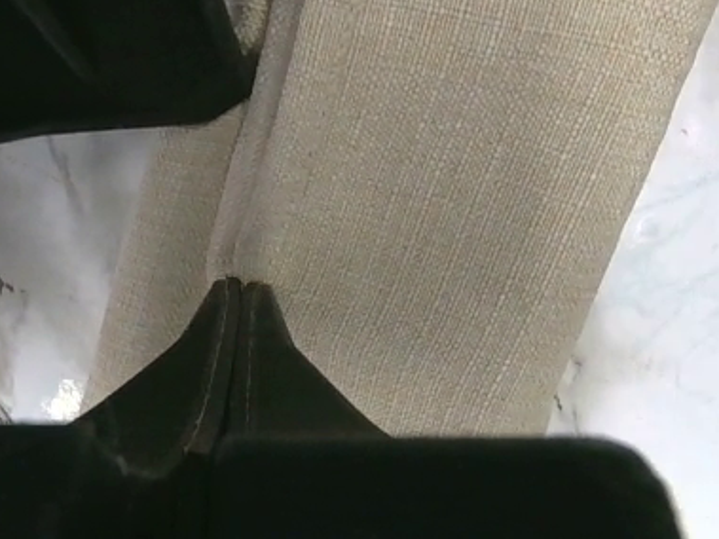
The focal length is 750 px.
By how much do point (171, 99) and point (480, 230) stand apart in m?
0.064

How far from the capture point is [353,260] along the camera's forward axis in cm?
14.8

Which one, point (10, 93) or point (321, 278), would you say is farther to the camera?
point (321, 278)

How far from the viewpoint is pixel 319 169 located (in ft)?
0.468

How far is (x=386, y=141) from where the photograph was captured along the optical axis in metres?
0.142

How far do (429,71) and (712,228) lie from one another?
0.237ft

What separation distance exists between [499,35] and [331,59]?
0.032 metres

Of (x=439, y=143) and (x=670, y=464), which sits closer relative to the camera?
(x=439, y=143)

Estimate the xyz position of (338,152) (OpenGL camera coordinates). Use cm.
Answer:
(-0.4, 2.2, -14.2)

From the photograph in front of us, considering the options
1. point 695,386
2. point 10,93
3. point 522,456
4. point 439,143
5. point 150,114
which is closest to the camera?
point 522,456

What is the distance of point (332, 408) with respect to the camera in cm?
8.6

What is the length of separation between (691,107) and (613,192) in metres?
0.027

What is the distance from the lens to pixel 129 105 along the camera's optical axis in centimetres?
11.6

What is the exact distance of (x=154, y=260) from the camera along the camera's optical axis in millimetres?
152

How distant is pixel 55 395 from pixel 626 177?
0.432 feet

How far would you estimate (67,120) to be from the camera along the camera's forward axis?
10.9cm

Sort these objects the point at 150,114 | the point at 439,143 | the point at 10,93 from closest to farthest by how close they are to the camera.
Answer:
the point at 10,93 → the point at 150,114 → the point at 439,143

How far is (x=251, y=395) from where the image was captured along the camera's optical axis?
3.50 inches

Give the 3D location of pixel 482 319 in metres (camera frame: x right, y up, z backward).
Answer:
(0.024, -0.010, -0.153)

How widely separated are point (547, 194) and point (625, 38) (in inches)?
1.24

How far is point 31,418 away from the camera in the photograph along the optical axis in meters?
0.169

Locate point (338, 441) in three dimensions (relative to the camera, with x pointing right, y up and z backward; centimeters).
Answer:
(-0.1, -0.8, -3.4)
